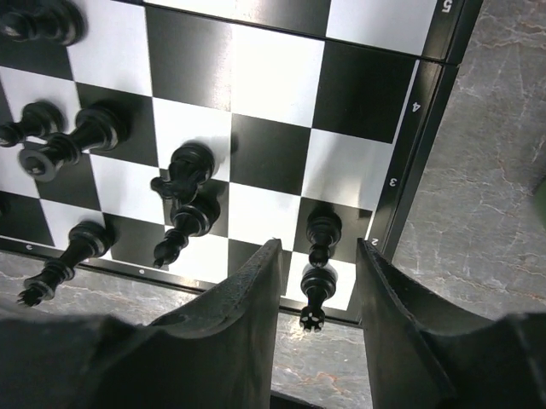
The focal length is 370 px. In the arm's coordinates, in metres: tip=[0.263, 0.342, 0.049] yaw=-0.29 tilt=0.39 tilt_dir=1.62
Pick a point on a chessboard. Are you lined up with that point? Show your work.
Chessboard: at (305, 84)
Going straight down, the gripper lands at: (322, 233)
Error right in the picture ≈ -0.006 m
Error up in the picture ≈ 0.061 m
Picture right, in the arm's axes = (cos(yaw), sin(yaw)) = (cos(-0.29), sin(-0.29)) = (0.958, -0.286)
Picture up, in the arm's axes = (-sin(yaw), cos(yaw)) = (0.286, 0.958)
Move = error right × picture right + error up × picture up = -0.006 × (0.958, -0.286) + 0.061 × (0.286, 0.958) = (0.012, 0.060) m
Target = tip + move = (0.263, 0.342) + (0.012, 0.060) = (0.275, 0.402) m
Length of the move = √(0.012² + 0.060²) = 0.061 m
Lined up (within 0.02 m)? 0.061 ≥ 0.02, so no
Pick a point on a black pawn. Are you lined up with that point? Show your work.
Black pawn: at (42, 118)
Going straight down, the gripper lands at: (322, 233)
Error right in the picture ≈ -0.117 m
Error up in the picture ≈ 0.046 m
Picture right, in the arm's axes = (cos(yaw), sin(yaw)) = (cos(-0.29), sin(-0.29)) = (0.958, -0.286)
Picture up, in the arm's axes = (-sin(yaw), cos(yaw)) = (0.286, 0.958)
Move = error right × picture right + error up × picture up = -0.117 × (0.958, -0.286) + 0.046 × (0.286, 0.958) = (-0.099, 0.078) m
Target = tip + move = (0.263, 0.342) + (-0.099, 0.078) = (0.164, 0.420) m
Length of the move = √((-0.099)² + 0.078²) = 0.126 m
Lined up (within 0.02 m)? 0.126 ≥ 0.02, so no
